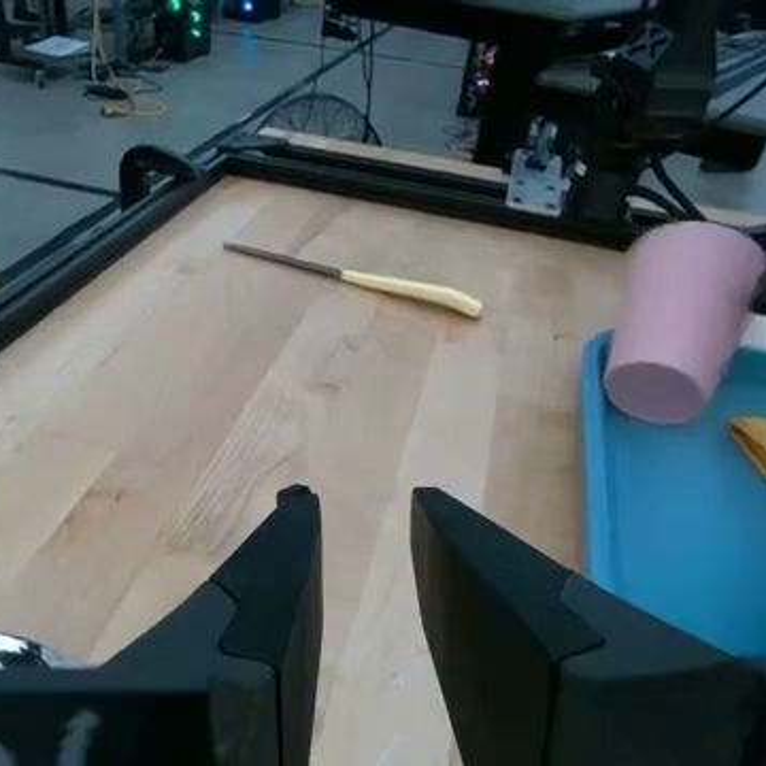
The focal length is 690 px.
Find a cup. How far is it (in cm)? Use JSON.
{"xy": [701, 264], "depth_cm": 38.3}
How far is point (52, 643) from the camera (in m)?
0.27
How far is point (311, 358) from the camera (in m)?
0.45
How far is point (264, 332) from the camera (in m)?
0.47
